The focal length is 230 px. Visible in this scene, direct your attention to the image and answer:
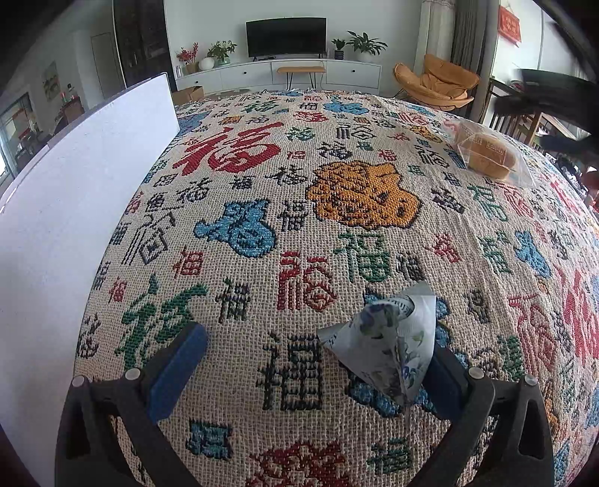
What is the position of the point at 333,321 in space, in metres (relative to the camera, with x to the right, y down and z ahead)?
(0.016, 0.032, 0.115)

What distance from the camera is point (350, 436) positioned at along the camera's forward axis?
0.263ft

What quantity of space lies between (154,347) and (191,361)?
0.039 meters

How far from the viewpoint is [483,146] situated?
0.581 feet

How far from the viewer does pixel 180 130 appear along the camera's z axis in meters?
0.280

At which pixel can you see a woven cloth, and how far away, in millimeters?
(299, 225), 154 millimeters

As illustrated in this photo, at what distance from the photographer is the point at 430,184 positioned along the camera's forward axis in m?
0.186

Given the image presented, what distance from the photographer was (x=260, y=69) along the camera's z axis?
1.901 metres

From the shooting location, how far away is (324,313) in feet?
0.386

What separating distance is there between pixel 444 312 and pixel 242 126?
30.2cm

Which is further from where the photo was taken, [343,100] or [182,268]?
[343,100]

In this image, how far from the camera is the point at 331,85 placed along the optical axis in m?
2.030

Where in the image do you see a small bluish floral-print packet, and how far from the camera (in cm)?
(389, 336), 7.5 cm

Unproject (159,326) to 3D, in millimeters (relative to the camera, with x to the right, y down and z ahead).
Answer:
(-83, 40, 111)

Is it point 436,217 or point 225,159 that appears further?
point 225,159

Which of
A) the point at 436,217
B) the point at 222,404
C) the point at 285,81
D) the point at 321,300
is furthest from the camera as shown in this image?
the point at 285,81

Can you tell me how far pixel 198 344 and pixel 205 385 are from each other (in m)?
0.022

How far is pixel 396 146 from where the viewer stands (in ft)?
0.749

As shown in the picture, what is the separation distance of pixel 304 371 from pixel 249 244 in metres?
0.084
